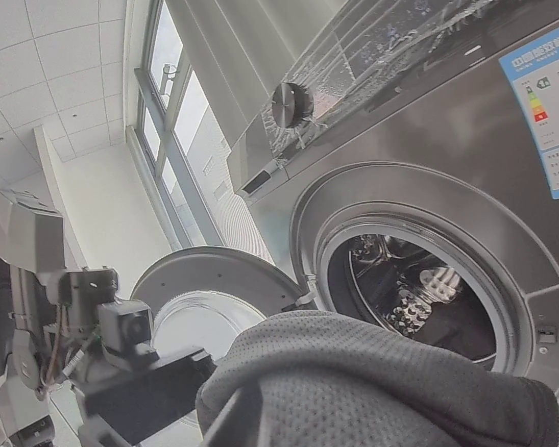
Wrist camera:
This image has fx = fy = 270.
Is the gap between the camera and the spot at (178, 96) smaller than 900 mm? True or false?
False.
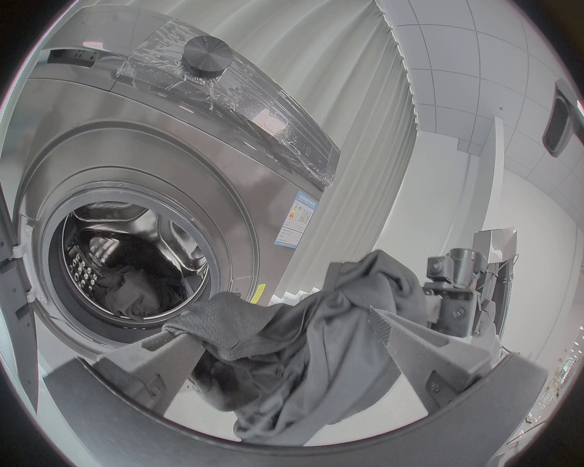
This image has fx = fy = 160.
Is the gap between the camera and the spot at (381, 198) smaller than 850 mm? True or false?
False.
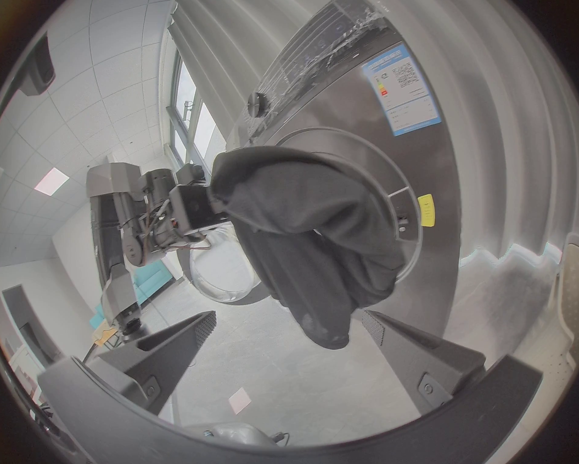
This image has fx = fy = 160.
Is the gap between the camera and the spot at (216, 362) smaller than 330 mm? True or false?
False.
